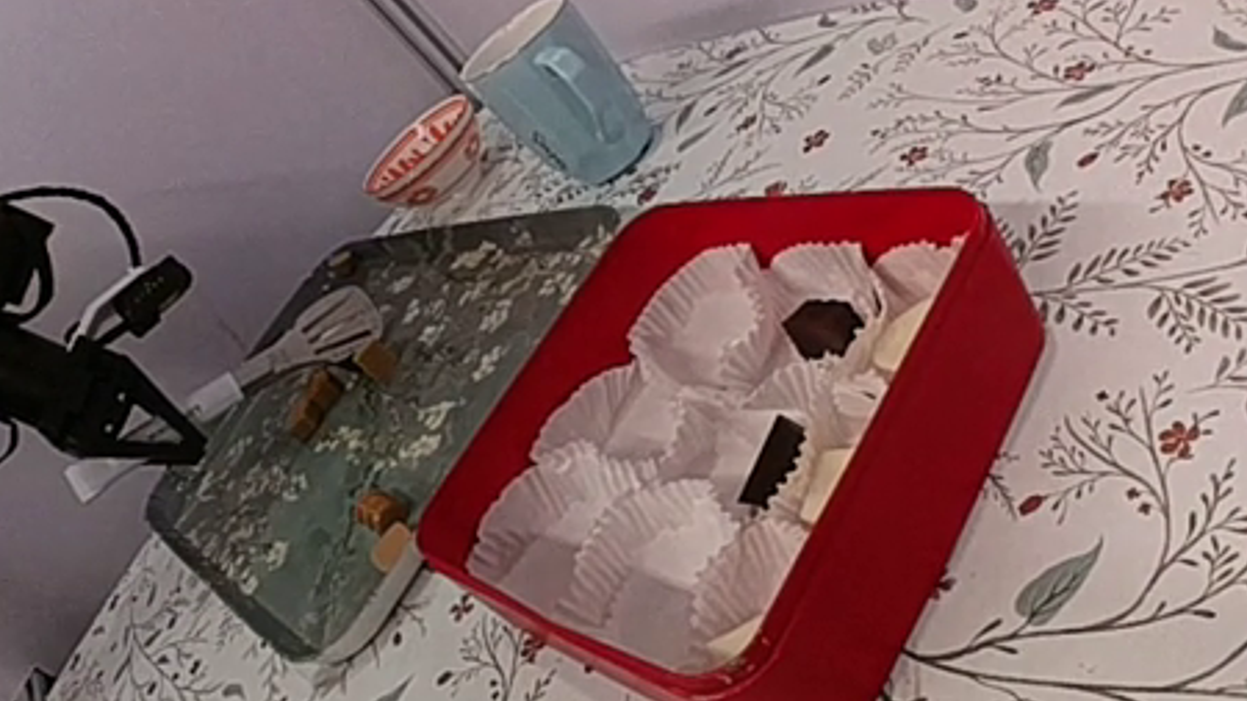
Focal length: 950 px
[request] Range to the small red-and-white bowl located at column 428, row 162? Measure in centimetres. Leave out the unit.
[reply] 71
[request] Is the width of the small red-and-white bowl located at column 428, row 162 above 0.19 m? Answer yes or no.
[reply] no
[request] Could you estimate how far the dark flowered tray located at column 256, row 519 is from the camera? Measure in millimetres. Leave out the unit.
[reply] 612
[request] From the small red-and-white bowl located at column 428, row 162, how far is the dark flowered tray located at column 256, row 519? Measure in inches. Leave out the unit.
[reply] 12
